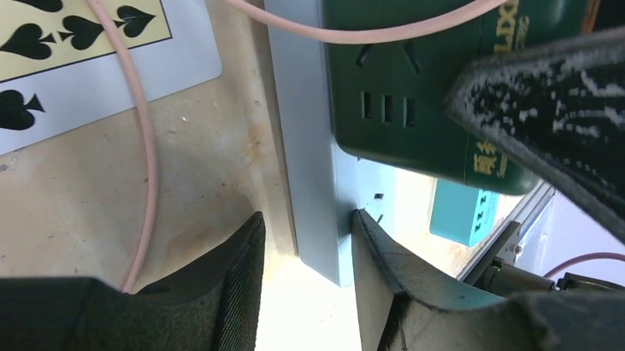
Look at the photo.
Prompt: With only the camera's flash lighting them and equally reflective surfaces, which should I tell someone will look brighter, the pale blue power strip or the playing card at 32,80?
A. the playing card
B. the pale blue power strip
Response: A.

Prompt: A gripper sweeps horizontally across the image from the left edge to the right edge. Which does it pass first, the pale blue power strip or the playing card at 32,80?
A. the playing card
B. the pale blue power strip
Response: A.

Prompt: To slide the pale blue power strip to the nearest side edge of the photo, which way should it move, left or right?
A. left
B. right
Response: B.

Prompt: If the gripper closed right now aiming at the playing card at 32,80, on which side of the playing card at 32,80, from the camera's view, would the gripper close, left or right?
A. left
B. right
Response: B.

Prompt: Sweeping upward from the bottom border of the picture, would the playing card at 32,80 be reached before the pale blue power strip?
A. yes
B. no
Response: B.

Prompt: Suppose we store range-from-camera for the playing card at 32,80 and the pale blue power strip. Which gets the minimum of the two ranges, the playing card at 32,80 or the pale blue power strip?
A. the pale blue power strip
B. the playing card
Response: B.

